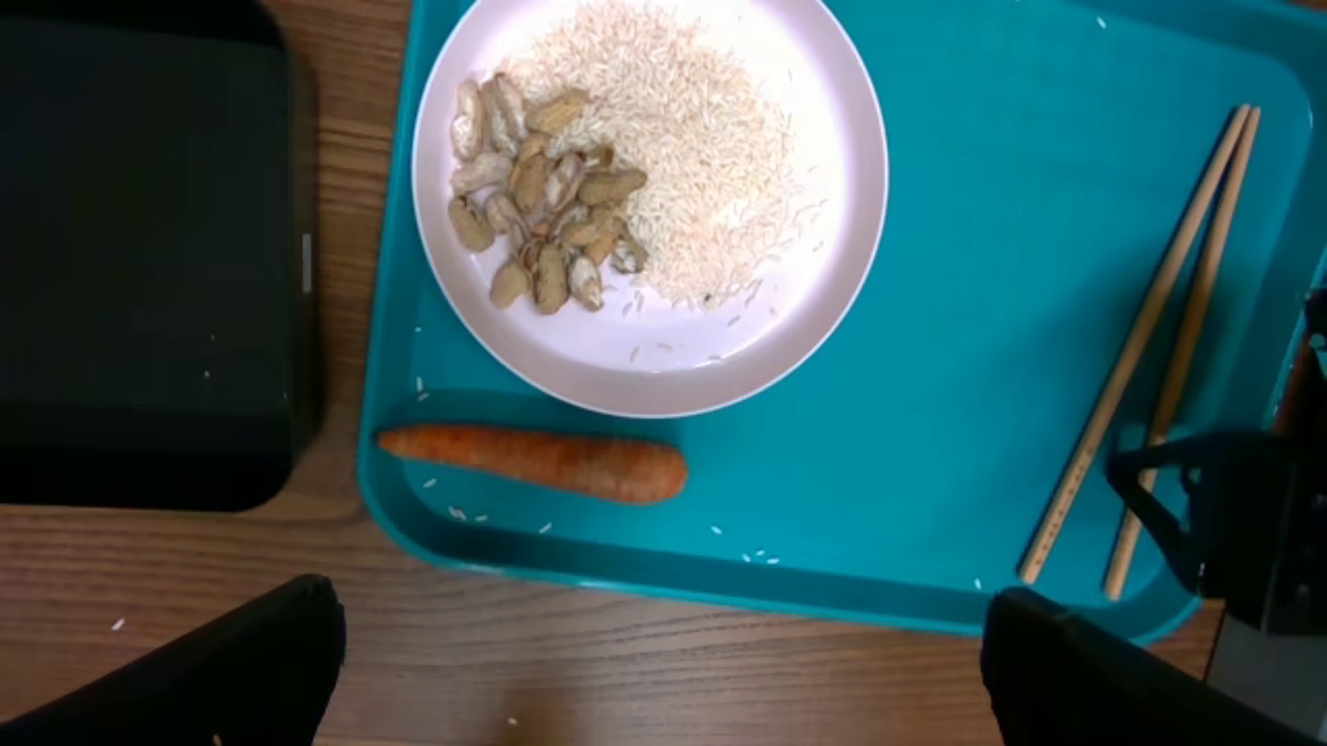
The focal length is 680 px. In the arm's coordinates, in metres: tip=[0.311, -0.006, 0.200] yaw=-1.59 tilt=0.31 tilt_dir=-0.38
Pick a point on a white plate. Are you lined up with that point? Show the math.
White plate: pixel (712, 359)
Spot straight below the gripper: (613, 375)
Error right in the picture ≈ 0.043 m
Error up in the picture ≈ 0.006 m
Picture right, in the arm's axes = (cos(yaw), sin(yaw)) = (cos(-1.59), sin(-1.59)) = (-0.019, -1.000)
Picture up, in the arm's axes = (-sin(yaw), cos(yaw)) = (1.000, -0.019)
Move = error right × picture right + error up × picture up = 0.043 × (-0.019, -1.000) + 0.006 × (1.000, -0.019) = (0.005, -0.043) m
Target = tip + move = (0.311, -0.006) + (0.005, -0.043) = (0.316, -0.049) m
Length of the move = √(0.005² + (-0.043)²) = 0.043 m
Lined up (within 0.02 m)? 0.043 ≥ 0.02, so no
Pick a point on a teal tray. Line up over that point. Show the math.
Teal tray: pixel (878, 473)
Spot straight below the gripper: (613, 375)
Error right in the picture ≈ 0.124 m
Error up in the picture ≈ -0.050 m
Picture right, in the arm's axes = (cos(yaw), sin(yaw)) = (cos(-1.59), sin(-1.59)) = (-0.019, -1.000)
Picture up, in the arm's axes = (-sin(yaw), cos(yaw)) = (1.000, -0.019)
Move = error right × picture right + error up × picture up = 0.124 × (-0.019, -1.000) + (-0.050) × (1.000, -0.019) = (-0.052, -0.123) m
Target = tip + move = (0.311, -0.006) + (-0.052, -0.123) = (0.259, -0.129) m
Length of the move = √((-0.052)² + (-0.123)²) = 0.134 m
Lined up to begin with (within 0.02 m)? 0.134 ≥ 0.02, so no
